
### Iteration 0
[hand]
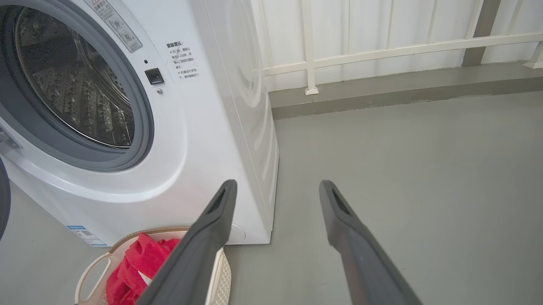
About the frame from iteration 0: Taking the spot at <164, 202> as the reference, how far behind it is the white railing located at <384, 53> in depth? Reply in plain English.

About 58.1 cm.

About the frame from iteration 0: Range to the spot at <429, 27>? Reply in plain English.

Its depth is about 99.9 cm.


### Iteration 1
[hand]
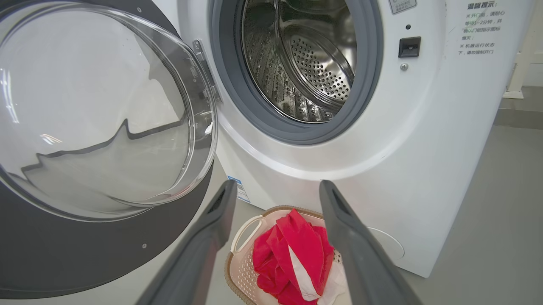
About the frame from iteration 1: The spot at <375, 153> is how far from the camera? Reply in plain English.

Close to 33.5 cm.


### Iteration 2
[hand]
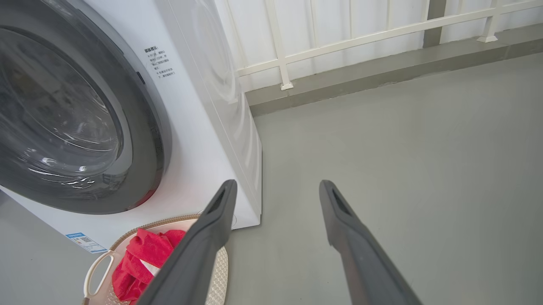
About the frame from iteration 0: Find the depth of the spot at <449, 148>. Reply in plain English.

Roughly 71.8 cm from the viewpoint.

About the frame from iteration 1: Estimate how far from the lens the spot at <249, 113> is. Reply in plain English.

About 48.8 cm from the camera.

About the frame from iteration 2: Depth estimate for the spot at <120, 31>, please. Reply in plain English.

That's 30.6 cm.

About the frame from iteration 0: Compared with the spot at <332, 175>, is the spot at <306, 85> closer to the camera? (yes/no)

no

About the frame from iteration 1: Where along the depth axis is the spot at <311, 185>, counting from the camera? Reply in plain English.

Around 46.5 cm.

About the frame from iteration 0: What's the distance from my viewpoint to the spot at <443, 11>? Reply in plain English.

It's roughly 94.9 cm from the lens.

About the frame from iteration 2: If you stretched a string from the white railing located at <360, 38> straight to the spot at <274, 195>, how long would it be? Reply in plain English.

approx 100.6 cm

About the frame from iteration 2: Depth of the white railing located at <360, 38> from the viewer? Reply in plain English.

Estimated at 112.3 cm.

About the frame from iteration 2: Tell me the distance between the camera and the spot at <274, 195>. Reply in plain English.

Estimated at 69.8 cm.

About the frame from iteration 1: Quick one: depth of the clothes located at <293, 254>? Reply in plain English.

About 40.9 cm.

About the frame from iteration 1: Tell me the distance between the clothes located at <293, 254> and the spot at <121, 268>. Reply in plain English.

28.8 cm

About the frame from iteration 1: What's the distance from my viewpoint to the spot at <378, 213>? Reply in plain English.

It's 39.2 cm away.

